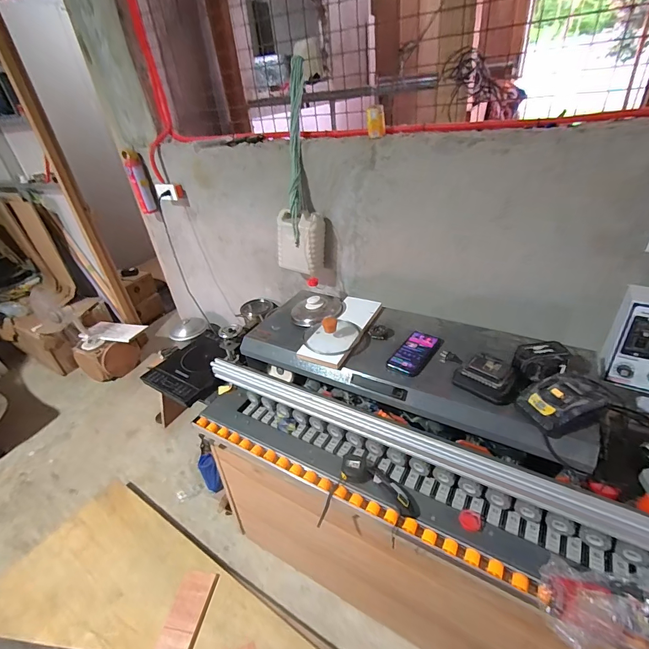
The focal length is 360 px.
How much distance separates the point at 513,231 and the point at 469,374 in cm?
51.7

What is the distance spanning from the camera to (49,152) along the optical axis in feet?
6.462

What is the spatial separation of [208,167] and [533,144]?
1200 millimetres

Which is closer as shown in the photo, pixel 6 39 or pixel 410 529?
pixel 410 529

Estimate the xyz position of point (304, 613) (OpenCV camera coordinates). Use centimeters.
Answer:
(-7.5, 111.4, 138.2)

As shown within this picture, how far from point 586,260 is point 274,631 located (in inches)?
60.01

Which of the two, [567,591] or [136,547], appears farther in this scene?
[136,547]

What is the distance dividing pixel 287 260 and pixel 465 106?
30.25 inches

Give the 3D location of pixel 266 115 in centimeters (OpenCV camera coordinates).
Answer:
(-21.9, -78.9, 135.3)

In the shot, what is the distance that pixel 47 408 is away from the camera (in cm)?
231.5

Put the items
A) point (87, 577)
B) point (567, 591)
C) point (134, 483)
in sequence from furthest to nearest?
1. point (134, 483)
2. point (87, 577)
3. point (567, 591)

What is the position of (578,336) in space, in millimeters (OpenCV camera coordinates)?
(766, 36, 1080)

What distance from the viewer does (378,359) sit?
3.141 feet

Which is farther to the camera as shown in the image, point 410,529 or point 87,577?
point 87,577

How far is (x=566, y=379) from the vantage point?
29.72 inches

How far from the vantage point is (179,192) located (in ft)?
5.382

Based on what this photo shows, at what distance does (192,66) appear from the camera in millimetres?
1517

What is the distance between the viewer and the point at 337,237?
4.533ft

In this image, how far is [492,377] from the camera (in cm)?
77.2

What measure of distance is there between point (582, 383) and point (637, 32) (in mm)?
816

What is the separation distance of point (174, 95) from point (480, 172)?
1.321 meters

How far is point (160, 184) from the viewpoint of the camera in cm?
164.1

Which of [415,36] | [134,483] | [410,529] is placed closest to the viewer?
[410,529]
